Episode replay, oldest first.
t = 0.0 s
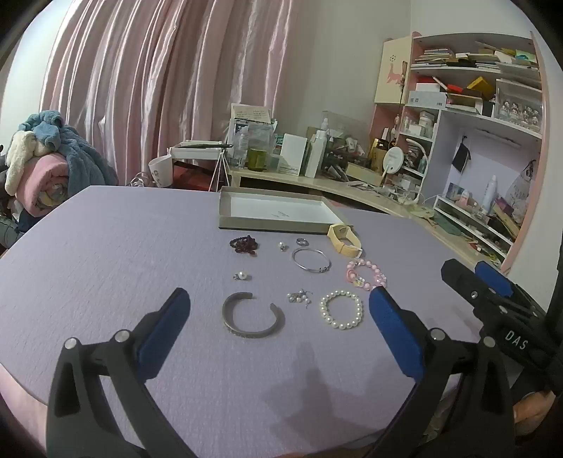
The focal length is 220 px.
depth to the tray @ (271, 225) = 16.8 inches.
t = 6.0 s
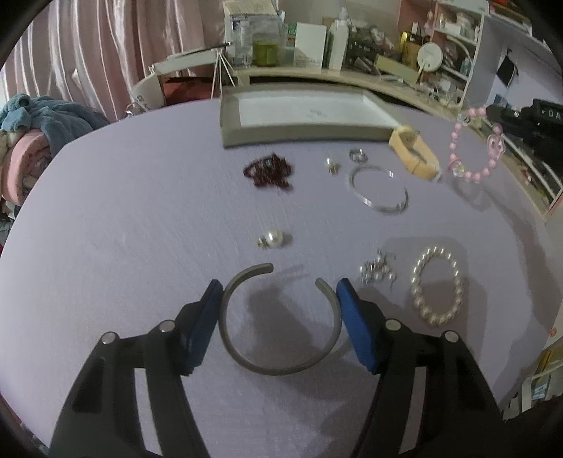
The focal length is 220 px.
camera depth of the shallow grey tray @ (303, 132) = 9.6 inches.
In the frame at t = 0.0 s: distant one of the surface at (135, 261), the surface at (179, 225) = The surface at (179, 225).
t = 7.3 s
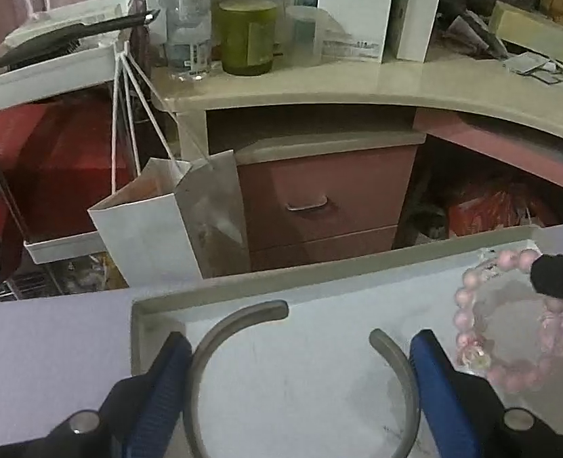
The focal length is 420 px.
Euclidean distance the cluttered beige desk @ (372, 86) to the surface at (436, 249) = 13.4 inches.
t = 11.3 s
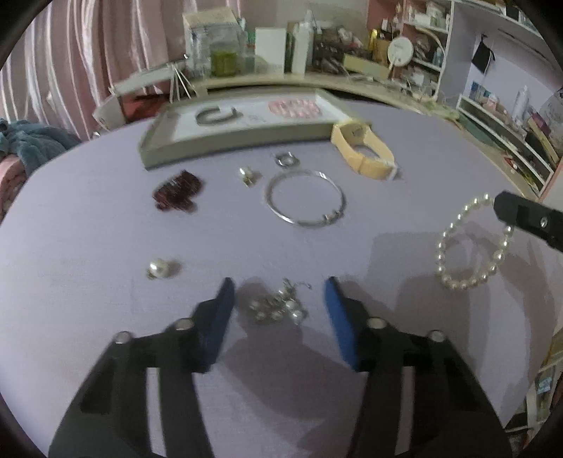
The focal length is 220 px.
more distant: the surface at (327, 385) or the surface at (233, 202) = The surface at (233, 202).
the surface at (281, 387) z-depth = 3.6 inches.
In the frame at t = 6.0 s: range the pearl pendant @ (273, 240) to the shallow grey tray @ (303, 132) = 6.1 inches.
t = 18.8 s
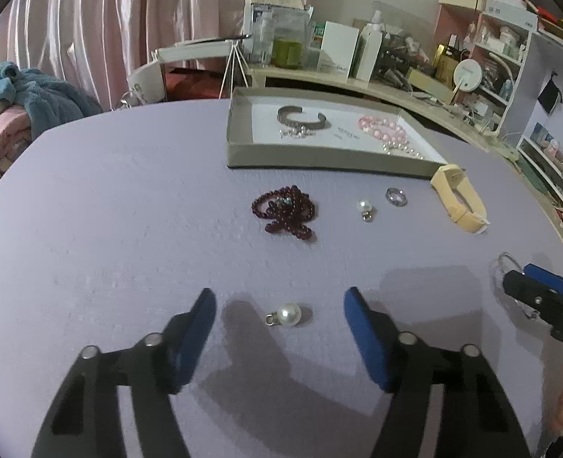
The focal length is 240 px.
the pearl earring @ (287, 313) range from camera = 4.8 inches.
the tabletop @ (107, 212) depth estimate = 6.4 inches.
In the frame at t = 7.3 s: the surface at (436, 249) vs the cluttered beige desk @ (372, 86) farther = The cluttered beige desk @ (372, 86).
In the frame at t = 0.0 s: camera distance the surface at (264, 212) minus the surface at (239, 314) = 10.8 inches.
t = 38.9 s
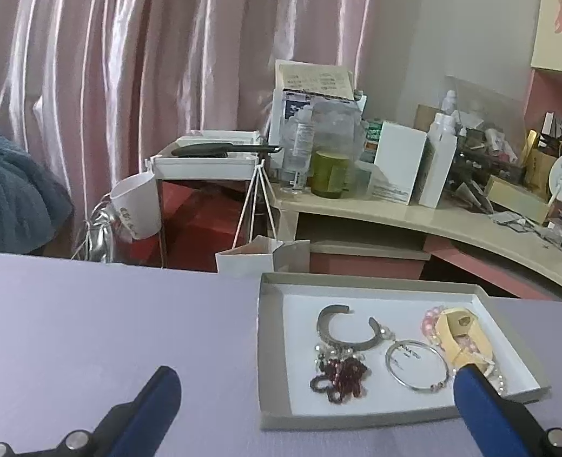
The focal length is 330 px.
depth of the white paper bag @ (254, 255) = 24.6 inches.
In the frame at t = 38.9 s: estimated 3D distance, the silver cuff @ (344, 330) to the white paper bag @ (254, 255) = 12.5 inches.
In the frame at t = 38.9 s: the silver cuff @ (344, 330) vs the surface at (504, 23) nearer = The silver cuff @ (344, 330).
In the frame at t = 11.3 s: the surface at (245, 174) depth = 7.6 inches.
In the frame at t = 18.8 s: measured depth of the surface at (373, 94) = 23.5 inches.
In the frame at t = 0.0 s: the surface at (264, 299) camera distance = 10.6 inches.
